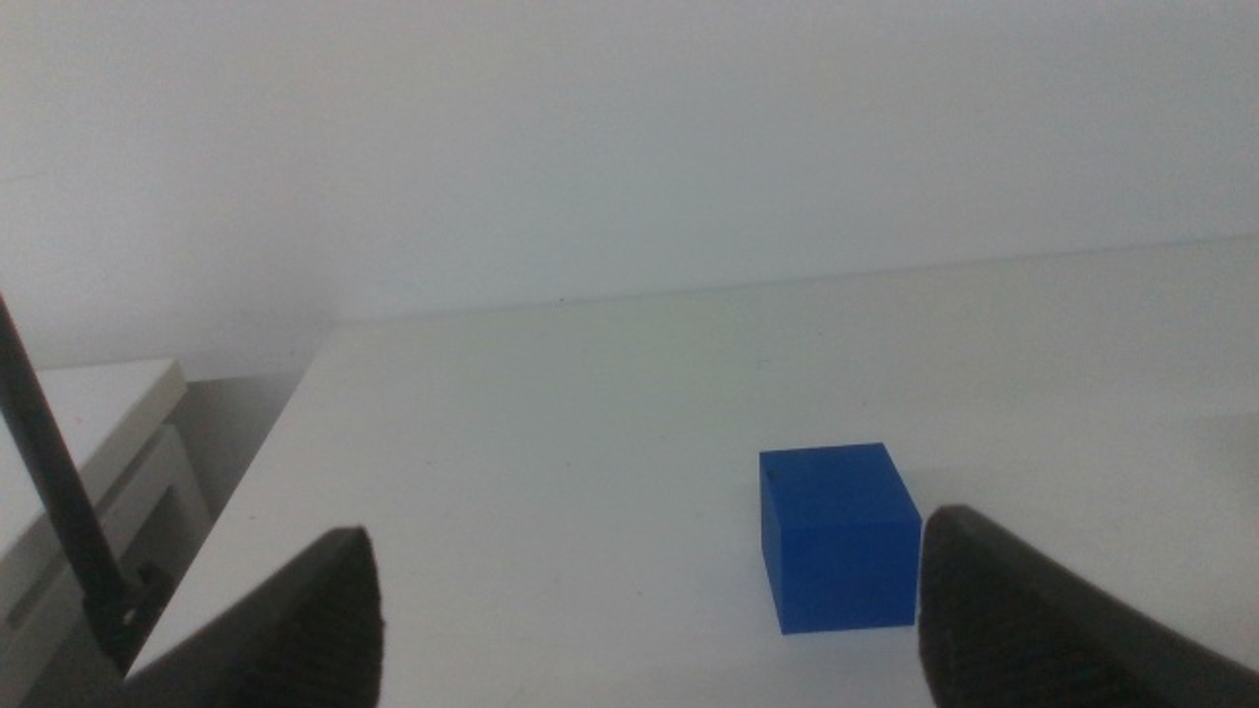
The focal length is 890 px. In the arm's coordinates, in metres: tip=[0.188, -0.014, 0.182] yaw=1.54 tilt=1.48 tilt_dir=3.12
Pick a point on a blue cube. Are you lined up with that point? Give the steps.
Blue cube: pixel (839, 535)
Spot straight below the gripper: below the image
Gap right in the image ≈ 0.064 m
Gap up in the image ≈ 0.170 m
Image right, in the arm's axes = (cos(yaw), sin(yaw)) = (cos(1.54), sin(1.54)) = (0.031, 1.000)
Image up, in the arm's axes = (-sin(yaw), cos(yaw)) = (-1.000, 0.031)
Move = gap right * image right + gap up * image up = 0.064 * (0.031, 1.000) + 0.170 * (-1.000, 0.031) = (-0.168, 0.069) m
New position = tip + move = (0.188, -0.014) + (-0.168, 0.069) = (0.020, 0.055) m
Distance to move = sqrt((-0.168)^2 + 0.069^2) = 0.182 m
Lined up (within 0.02 m)? 0.182 >= 0.02, so no
